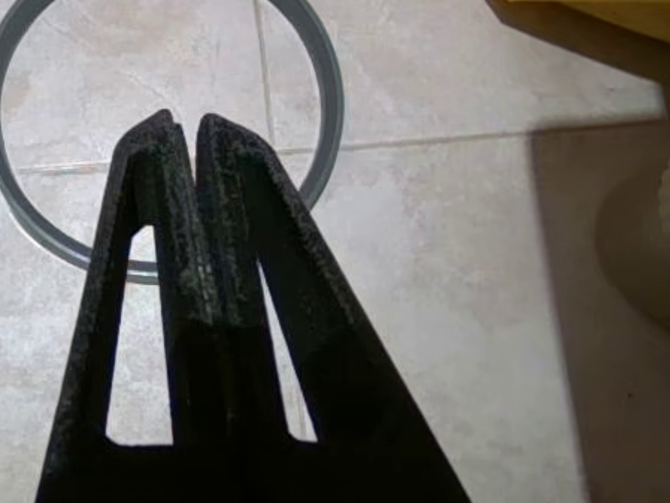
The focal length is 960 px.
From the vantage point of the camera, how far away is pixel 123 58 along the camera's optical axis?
2.205ft

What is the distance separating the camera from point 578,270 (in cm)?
70.2

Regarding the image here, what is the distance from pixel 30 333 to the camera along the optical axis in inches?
24.81

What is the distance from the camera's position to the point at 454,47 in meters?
0.713

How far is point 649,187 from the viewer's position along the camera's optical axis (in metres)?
0.656

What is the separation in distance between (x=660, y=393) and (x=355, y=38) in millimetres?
313

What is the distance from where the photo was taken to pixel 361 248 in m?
0.678

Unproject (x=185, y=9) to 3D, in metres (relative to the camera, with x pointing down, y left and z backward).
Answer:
(-0.177, 0.109, -0.686)

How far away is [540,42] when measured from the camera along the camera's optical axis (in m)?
0.725

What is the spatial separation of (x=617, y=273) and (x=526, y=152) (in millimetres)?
100

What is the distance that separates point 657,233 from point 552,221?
0.088 meters

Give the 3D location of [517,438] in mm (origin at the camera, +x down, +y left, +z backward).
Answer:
(120, -113, -675)

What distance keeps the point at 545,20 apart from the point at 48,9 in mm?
360

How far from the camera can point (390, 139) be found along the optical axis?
694 mm

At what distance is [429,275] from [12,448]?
30.4 centimetres

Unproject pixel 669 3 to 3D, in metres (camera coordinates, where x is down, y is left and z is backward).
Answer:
(-0.154, -0.200, -0.635)

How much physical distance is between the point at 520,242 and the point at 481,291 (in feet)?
0.146

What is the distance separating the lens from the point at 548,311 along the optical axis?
0.693 m
